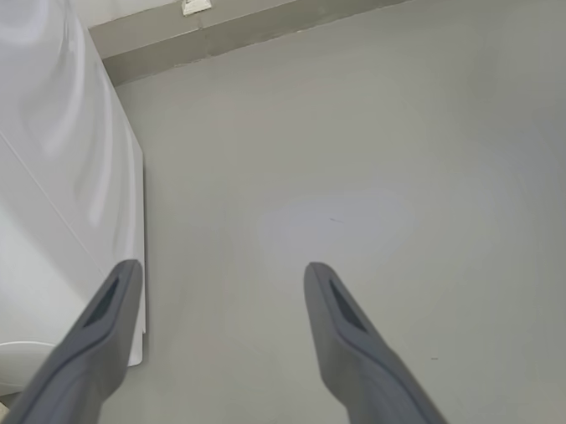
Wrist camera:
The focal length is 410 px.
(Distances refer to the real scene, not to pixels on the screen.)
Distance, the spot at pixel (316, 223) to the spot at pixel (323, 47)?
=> About 19.6 inches.
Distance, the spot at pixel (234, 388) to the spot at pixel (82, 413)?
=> About 15.6 inches.
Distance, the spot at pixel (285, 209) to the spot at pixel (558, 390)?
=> About 13.5 inches.
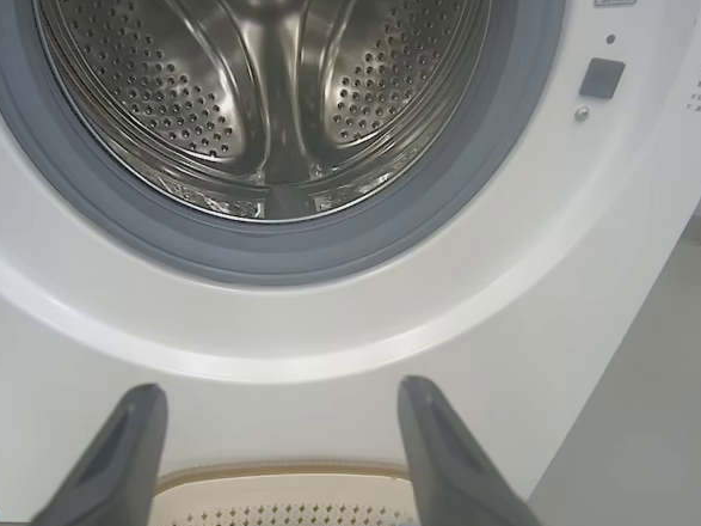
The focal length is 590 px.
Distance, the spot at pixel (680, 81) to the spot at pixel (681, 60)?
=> About 0.5 inches.
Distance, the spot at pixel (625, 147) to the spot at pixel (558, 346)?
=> About 6.1 inches.
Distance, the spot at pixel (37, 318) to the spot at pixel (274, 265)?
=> About 6.3 inches.
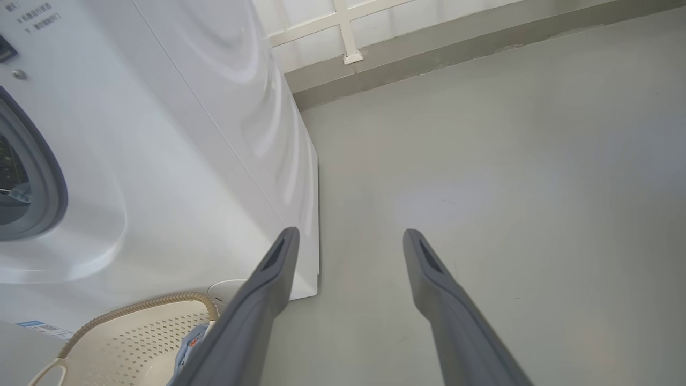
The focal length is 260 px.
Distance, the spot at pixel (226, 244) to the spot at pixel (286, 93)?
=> About 14.3 inches.
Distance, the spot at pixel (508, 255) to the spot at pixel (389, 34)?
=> About 36.9 inches.
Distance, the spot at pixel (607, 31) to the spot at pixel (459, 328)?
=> About 47.2 inches.
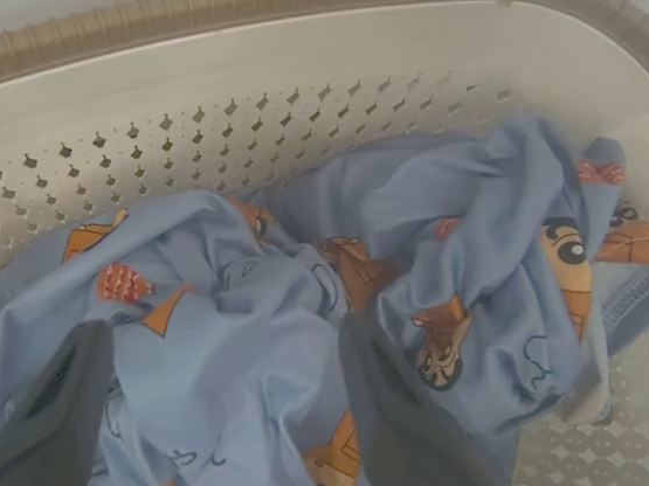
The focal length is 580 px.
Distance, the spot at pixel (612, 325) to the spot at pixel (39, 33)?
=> About 8.5 inches.
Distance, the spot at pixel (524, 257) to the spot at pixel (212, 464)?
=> About 4.8 inches.
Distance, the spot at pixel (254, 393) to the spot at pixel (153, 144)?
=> About 3.6 inches.
